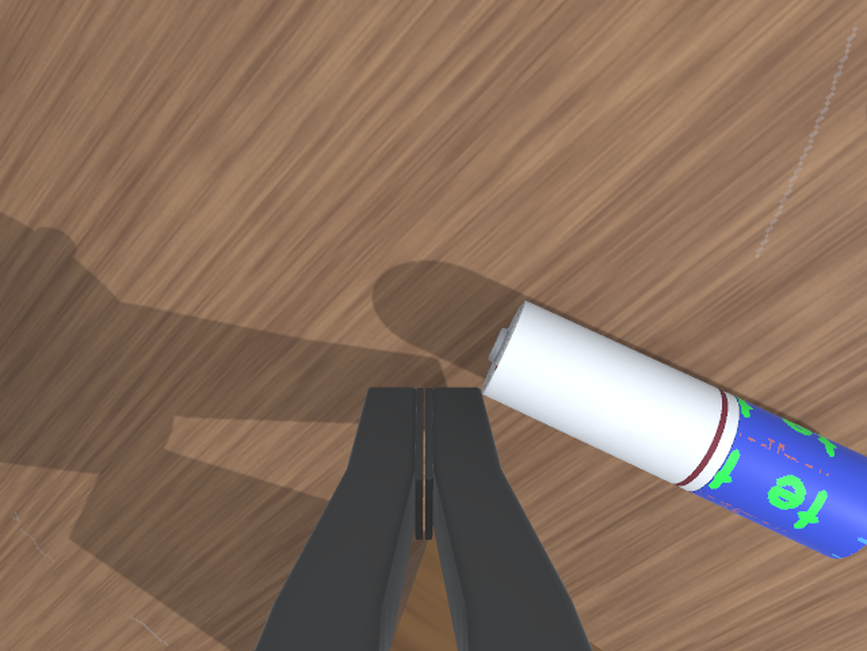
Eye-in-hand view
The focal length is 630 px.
From the hand's current position, the battery near (682, 430) is to the right.
To be level with the point at (20, 141), the gripper must still advance 39mm.
Taken left-right from the claw, the point at (733, 45) is located 49mm right.
Counting only the direction the gripper points, the point at (77, 627) is ahead of the jaw tips by 6mm.
Measured sideways from the fingers, the position of the point at (20, 141) is 83mm left.
